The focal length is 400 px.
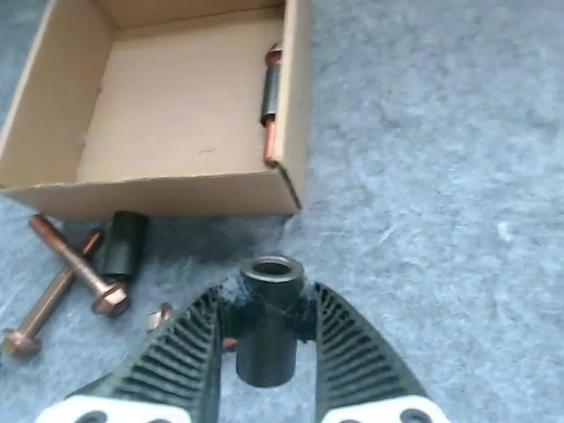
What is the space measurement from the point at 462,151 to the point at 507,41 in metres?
0.07

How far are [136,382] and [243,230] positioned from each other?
0.14 meters

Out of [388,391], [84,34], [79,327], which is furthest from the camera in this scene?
[84,34]

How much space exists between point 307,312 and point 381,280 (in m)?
0.09

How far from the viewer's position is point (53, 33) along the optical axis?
0.752 feet

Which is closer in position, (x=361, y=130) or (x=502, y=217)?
(x=502, y=217)

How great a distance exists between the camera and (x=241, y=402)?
0.18m

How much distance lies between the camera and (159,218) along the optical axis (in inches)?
9.00

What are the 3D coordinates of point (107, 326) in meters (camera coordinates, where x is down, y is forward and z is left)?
(0.061, 0.211, 0.098)

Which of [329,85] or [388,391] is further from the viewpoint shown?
[329,85]

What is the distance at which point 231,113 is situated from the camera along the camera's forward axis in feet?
0.80

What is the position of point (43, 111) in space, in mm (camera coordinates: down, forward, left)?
(-57, 227, 142)

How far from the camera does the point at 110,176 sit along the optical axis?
24.3 cm

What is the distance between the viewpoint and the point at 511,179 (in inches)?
7.64

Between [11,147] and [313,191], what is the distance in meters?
0.16

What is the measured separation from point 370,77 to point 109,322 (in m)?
0.20

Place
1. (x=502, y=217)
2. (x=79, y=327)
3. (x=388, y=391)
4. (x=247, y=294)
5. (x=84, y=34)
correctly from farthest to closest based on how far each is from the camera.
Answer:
(x=84, y=34) → (x=79, y=327) → (x=502, y=217) → (x=247, y=294) → (x=388, y=391)

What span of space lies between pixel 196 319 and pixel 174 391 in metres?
0.02

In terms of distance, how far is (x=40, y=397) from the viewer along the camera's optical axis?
0.20 meters

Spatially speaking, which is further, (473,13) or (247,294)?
(473,13)

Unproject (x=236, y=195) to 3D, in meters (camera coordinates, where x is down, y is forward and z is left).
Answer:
(-0.008, 0.194, 0.027)

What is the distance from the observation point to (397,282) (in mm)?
187

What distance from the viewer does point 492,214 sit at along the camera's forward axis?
0.19 m
